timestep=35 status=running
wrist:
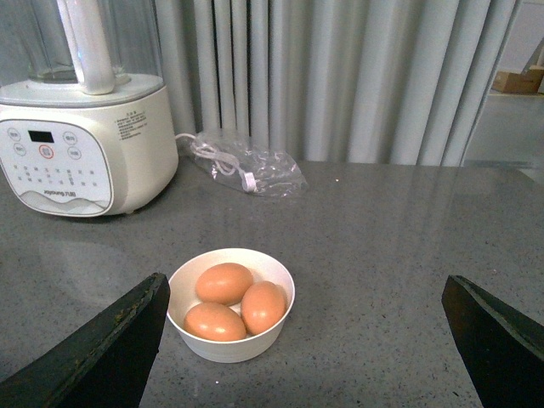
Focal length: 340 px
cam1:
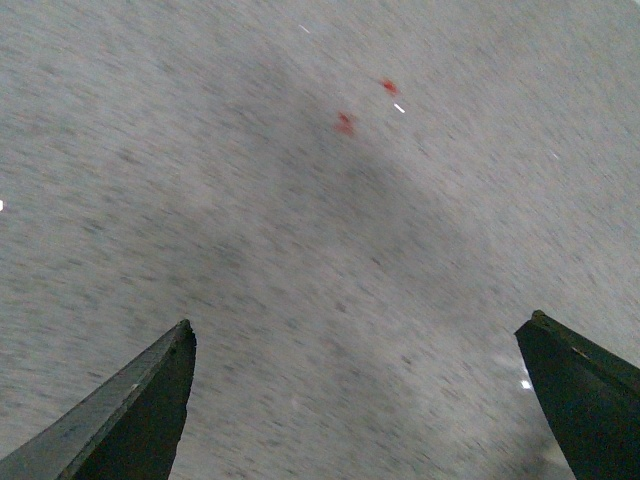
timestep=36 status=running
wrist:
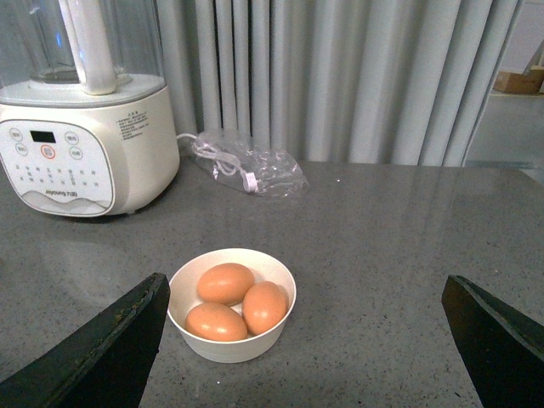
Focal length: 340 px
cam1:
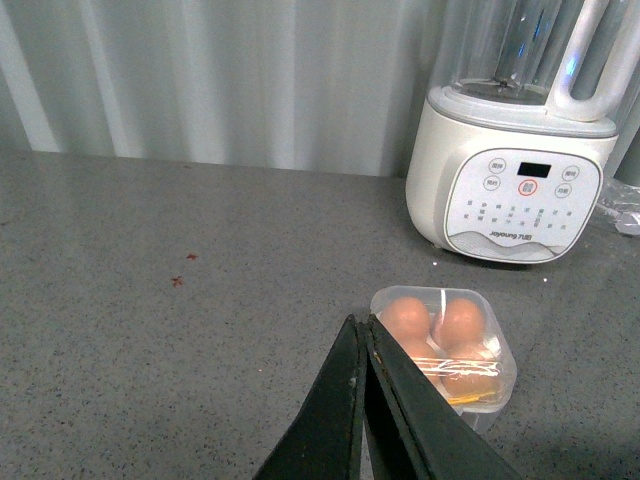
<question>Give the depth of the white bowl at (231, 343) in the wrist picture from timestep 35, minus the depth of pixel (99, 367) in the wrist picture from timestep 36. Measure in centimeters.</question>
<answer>19.7 centimetres</answer>
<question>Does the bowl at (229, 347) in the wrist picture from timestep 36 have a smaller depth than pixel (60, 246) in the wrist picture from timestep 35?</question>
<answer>yes</answer>
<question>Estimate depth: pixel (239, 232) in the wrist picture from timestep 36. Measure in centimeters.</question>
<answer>47.8 centimetres</answer>
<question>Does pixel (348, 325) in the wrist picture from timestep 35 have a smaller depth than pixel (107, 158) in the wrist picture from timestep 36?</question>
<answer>yes</answer>
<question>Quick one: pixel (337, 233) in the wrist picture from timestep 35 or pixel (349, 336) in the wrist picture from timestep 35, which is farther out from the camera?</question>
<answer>pixel (337, 233) in the wrist picture from timestep 35</answer>
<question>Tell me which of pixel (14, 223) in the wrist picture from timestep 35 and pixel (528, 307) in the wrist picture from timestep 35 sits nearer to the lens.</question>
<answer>pixel (528, 307) in the wrist picture from timestep 35</answer>
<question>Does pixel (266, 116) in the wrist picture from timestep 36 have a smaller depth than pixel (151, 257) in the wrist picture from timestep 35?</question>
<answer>no</answer>
